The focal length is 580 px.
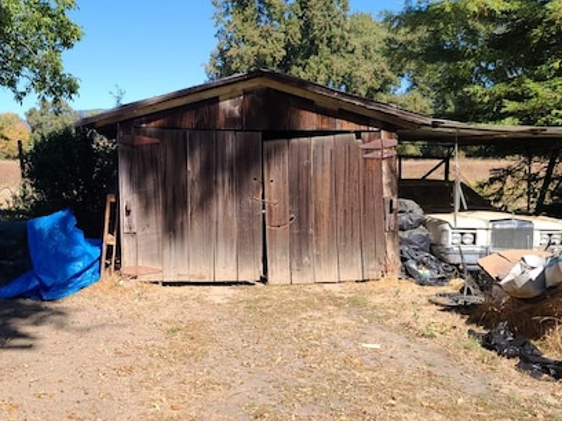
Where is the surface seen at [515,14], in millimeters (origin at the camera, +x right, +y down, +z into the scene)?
(5058, -4270, 12859)

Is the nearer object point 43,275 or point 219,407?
point 219,407

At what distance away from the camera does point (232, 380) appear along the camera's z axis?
5028mm

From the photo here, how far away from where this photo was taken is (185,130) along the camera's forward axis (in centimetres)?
860

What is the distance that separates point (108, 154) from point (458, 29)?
27.5 feet

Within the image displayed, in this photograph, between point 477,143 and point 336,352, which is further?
point 477,143

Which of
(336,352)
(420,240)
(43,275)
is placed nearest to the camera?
(336,352)

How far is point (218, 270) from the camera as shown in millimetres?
8835

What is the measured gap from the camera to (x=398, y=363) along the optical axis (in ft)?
18.3

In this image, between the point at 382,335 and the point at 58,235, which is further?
the point at 58,235

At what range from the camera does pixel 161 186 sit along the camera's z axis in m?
8.56

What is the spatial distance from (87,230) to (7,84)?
4065mm

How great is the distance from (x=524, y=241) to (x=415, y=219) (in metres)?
1.61

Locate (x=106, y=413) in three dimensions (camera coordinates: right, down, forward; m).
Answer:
(-1.29, 1.50, 4.24)

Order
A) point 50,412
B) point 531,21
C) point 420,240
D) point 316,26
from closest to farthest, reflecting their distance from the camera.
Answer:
1. point 50,412
2. point 420,240
3. point 531,21
4. point 316,26

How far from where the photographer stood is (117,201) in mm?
8871

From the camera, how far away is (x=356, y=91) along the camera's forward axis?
32.2 metres

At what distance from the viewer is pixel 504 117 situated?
12997 mm

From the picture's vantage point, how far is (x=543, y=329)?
19.6ft

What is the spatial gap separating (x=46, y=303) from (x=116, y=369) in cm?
275

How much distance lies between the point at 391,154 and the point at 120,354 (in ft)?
17.8

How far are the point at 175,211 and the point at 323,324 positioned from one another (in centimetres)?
301

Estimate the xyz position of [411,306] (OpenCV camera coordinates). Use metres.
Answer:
(1.66, 1.23, 7.76)
